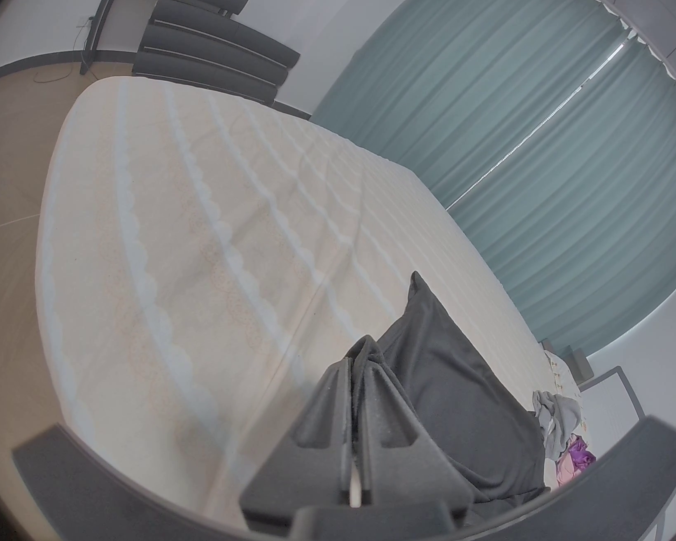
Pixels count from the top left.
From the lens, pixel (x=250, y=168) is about 262 millimetres away.
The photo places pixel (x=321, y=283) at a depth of 230 millimetres.
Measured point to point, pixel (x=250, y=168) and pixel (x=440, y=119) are 1636 millimetres apart.
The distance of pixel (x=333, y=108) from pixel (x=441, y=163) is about 1223 millimetres.
